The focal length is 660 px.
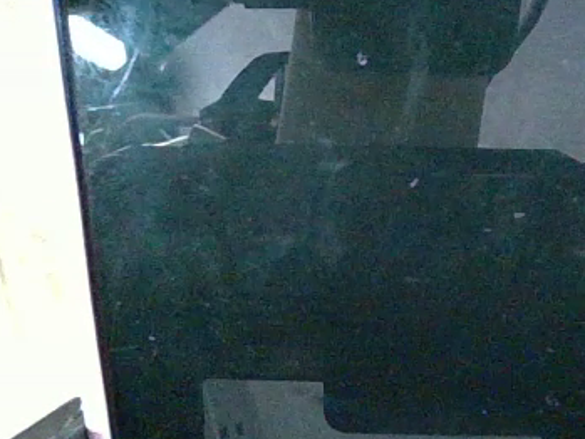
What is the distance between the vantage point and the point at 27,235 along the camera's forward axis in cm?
32.6

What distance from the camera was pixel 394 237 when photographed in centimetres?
7.7

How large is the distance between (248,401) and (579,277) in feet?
0.143

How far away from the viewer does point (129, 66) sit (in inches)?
2.89

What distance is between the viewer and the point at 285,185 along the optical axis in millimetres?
76

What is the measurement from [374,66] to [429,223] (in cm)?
1.9

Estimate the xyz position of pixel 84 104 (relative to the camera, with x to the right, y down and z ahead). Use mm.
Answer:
(-23, -13, 75)

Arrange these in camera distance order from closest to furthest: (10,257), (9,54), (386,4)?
(386,4) → (10,257) → (9,54)

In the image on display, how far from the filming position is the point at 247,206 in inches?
3.04

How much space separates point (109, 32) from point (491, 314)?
0.055m

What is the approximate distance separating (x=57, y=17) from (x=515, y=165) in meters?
0.053

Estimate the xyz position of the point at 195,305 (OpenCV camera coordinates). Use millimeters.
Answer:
(-11, 10, 81)

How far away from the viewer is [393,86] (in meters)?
0.072

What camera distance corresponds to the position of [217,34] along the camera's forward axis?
0.072 m

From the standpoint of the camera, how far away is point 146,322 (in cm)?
8.1

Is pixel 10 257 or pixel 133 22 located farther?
pixel 10 257

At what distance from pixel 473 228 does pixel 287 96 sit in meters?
0.027

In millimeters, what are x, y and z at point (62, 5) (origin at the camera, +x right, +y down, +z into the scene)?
(-24, -23, 71)

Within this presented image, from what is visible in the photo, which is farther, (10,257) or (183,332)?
(10,257)

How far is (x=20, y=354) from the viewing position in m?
0.302

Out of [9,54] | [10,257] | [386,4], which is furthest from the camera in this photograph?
[9,54]
